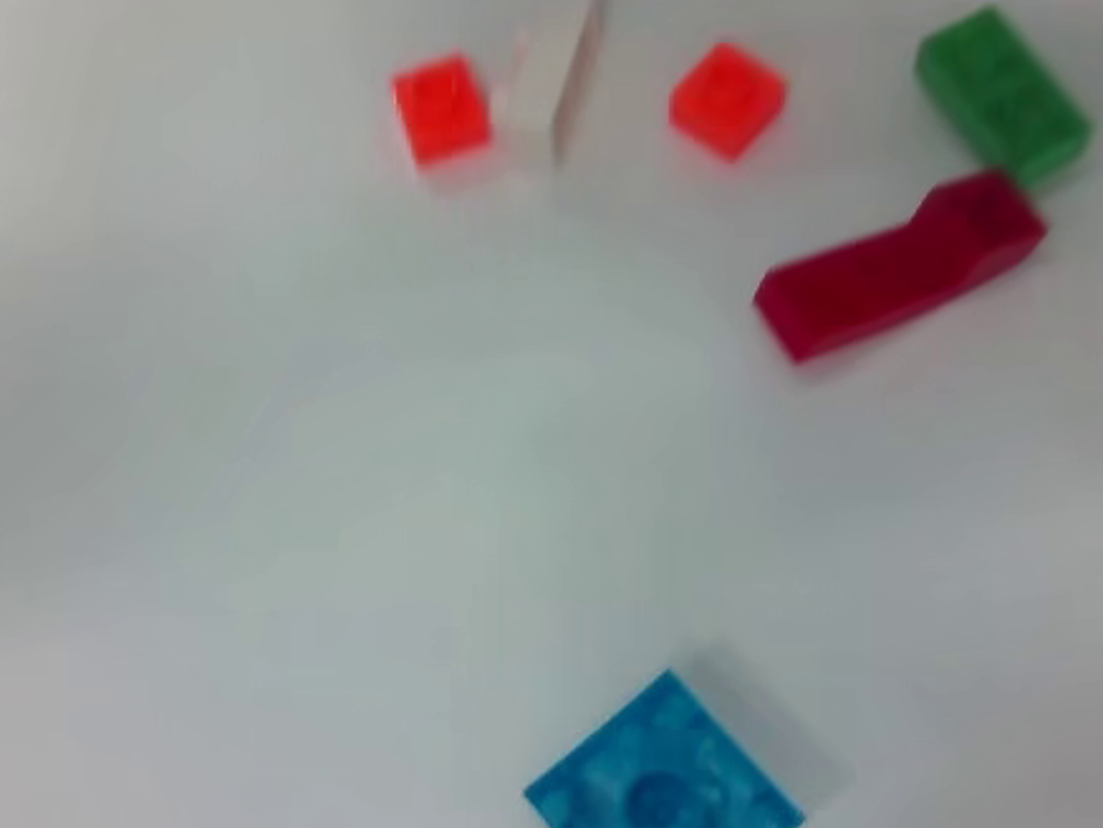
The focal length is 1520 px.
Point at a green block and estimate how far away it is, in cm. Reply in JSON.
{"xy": [988, 82], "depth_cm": 26.9}
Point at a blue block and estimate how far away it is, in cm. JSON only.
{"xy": [657, 804], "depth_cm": 23.1}
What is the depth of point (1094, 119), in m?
0.274
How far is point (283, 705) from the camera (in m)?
0.253
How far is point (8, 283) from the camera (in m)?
0.291
